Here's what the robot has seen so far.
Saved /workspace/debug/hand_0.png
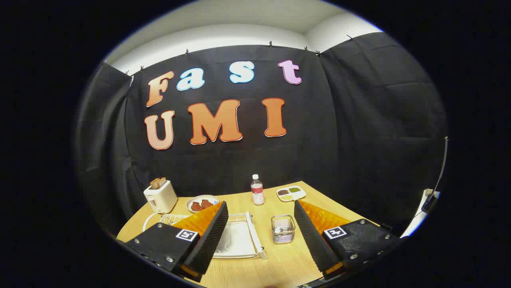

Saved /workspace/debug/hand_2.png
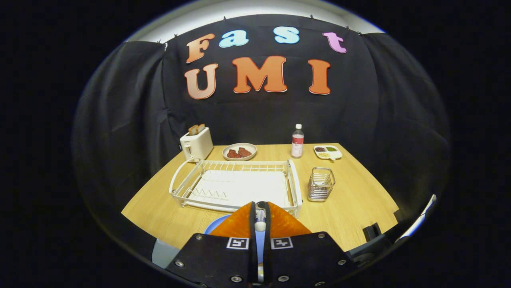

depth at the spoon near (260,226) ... 9 centimeters
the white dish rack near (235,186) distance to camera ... 46 centimeters
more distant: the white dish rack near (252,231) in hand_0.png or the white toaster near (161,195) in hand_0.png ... the white toaster
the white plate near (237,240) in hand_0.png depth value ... 35 centimeters
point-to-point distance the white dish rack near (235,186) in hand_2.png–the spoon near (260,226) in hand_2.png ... 38 centimeters
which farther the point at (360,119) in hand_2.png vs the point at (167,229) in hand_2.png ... the point at (360,119) in hand_2.png
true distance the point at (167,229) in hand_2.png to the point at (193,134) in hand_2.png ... 53 centimeters
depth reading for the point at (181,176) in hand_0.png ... 78 centimeters
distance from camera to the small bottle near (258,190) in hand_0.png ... 59 centimeters
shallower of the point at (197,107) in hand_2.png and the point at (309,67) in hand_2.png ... the point at (309,67) in hand_2.png
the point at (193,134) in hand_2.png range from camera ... 63 centimeters
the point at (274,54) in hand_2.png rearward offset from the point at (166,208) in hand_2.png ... 29 centimeters
